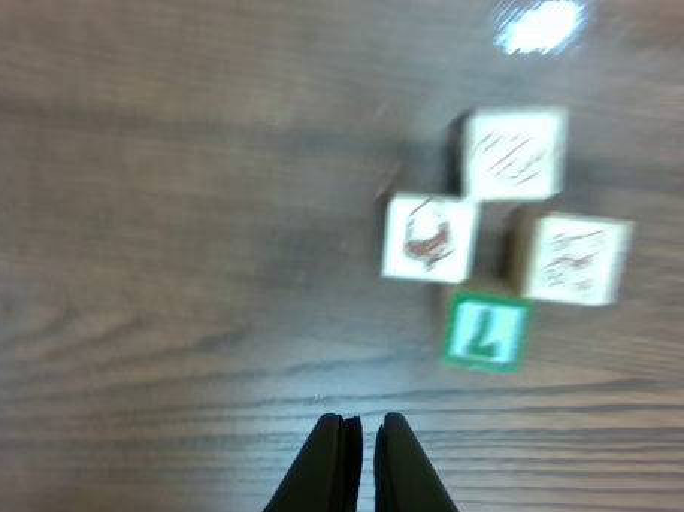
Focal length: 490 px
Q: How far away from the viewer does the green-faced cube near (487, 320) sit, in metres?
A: about 0.179 m
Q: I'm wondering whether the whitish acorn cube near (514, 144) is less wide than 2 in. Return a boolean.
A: true
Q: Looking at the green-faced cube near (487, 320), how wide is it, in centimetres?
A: about 2.9 cm
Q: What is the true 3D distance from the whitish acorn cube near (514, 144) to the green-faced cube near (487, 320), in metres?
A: about 0.063 m
